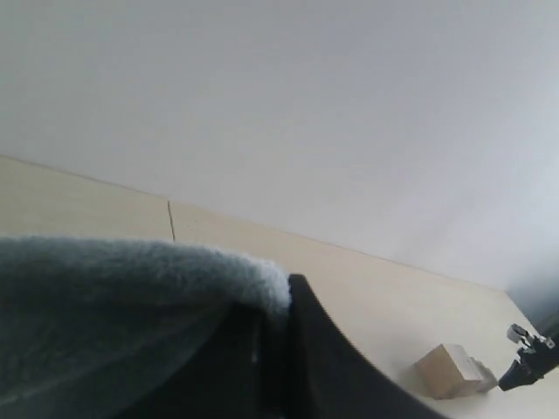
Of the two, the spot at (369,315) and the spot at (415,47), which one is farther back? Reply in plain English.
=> The more distant is the spot at (369,315).
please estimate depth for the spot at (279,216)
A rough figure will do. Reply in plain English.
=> Approximately 965mm.
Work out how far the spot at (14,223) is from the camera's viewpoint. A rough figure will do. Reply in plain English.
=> 604mm, roughly.
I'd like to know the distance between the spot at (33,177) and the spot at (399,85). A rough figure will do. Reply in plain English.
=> Just about 657mm.
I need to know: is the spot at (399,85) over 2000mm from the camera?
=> No.
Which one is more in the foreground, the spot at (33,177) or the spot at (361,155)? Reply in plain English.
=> The closer one is the spot at (33,177).
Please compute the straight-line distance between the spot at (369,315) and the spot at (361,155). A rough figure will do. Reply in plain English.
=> ~352mm
